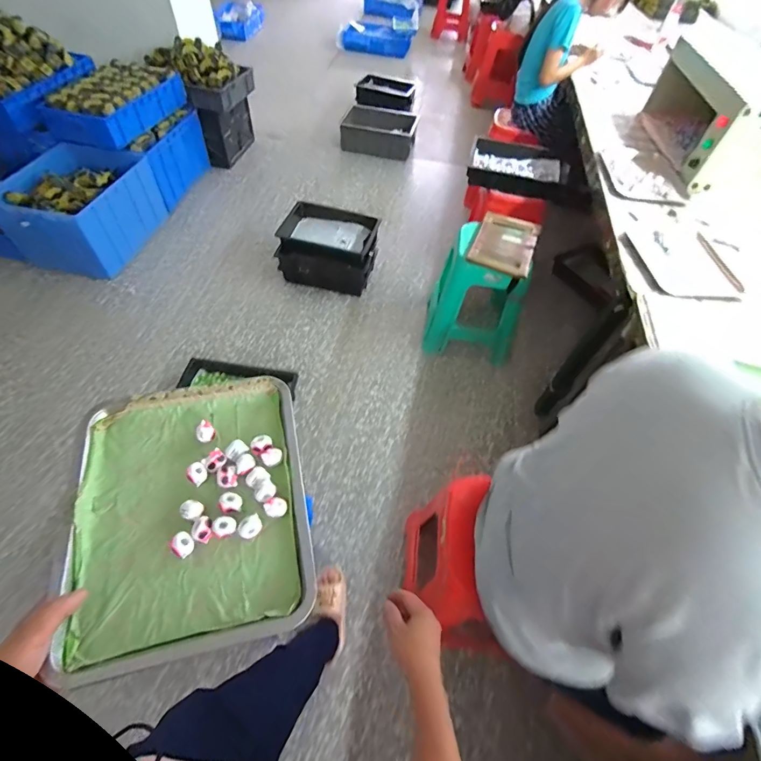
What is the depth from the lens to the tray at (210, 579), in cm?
46.9
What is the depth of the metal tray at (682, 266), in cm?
115.5
